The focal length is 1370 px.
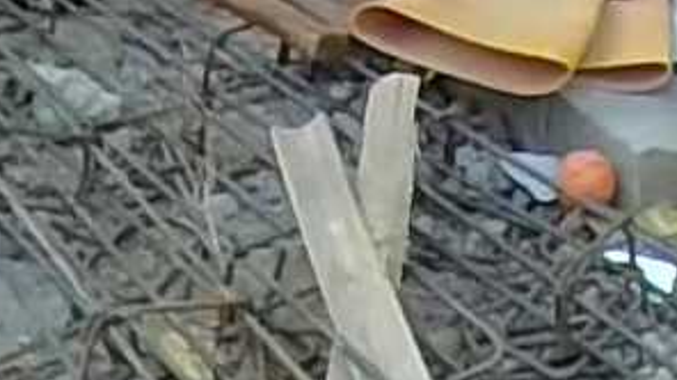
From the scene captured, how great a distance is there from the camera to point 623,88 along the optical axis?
1.214 m

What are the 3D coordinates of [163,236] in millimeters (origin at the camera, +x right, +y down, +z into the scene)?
(-136, 36, 1106)

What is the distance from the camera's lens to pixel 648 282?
3.412ft

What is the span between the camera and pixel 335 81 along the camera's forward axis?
1239mm

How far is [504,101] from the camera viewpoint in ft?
4.066

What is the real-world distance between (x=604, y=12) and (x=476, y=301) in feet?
1.188

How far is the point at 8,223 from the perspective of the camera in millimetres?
1114

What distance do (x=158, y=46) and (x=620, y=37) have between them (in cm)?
45.6

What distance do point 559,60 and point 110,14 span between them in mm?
481

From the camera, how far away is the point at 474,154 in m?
1.163

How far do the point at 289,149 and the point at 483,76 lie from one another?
0.641 feet

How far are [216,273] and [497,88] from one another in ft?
1.030

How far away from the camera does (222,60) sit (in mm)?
1307

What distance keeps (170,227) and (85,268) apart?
0.071 m

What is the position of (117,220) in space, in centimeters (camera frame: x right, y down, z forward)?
(-17.7, 2.4, 114.2)

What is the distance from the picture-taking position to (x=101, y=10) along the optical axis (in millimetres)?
1371

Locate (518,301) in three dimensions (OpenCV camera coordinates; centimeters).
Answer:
(13.6, 8.4, 103.1)

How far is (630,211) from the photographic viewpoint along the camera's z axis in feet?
3.437
